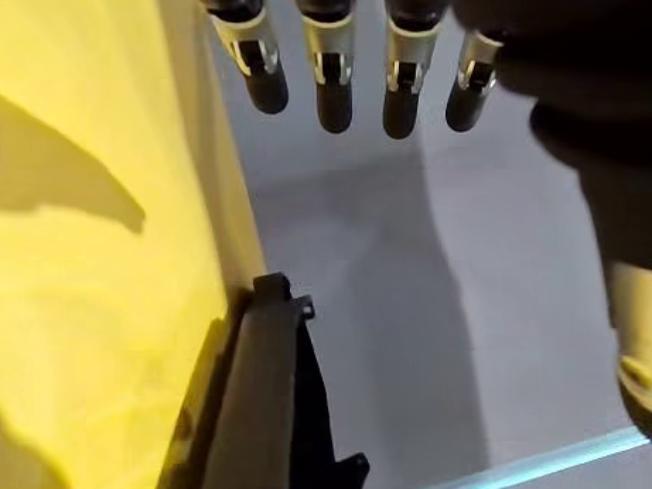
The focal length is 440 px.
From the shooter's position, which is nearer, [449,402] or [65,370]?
[65,370]

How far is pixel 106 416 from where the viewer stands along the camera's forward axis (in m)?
0.126

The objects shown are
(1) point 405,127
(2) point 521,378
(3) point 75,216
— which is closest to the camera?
(3) point 75,216

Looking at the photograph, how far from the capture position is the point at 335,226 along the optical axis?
0.753 metres

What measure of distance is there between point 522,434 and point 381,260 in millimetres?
363

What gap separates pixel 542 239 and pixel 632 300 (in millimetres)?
707

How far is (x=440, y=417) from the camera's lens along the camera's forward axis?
70.0 centimetres

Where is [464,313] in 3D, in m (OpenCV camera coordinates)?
(0.230, 0.114, 0.713)

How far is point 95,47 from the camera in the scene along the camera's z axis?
0.529 feet

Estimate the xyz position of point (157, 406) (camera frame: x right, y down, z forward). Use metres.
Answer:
(-0.059, 0.058, 0.162)

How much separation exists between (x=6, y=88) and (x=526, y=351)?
0.733 m

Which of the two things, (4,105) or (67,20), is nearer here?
(4,105)

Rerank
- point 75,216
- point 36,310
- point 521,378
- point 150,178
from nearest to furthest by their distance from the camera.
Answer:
point 36,310
point 75,216
point 150,178
point 521,378

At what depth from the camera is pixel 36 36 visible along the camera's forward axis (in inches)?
5.08

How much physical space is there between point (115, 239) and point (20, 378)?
0.192 feet

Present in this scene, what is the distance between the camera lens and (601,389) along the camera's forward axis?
673mm

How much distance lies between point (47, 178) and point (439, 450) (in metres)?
0.719

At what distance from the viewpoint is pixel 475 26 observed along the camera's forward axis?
0.223 feet

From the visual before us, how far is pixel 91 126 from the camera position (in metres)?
0.149

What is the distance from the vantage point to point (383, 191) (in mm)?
750

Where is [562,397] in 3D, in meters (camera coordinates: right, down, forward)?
(0.382, 0.248, 0.677)

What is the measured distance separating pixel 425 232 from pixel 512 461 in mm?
397
